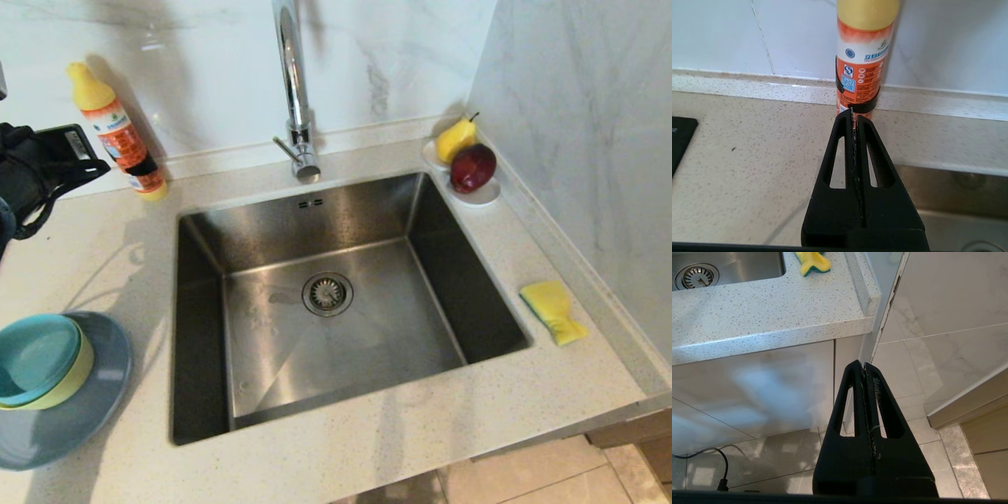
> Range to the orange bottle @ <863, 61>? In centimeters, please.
Estimated at 23 centimeters.
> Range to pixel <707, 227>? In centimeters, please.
Estimated at 28 centimeters.
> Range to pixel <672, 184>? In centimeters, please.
Estimated at 30 centimeters.
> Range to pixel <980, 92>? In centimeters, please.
Estimated at 36 centimeters.
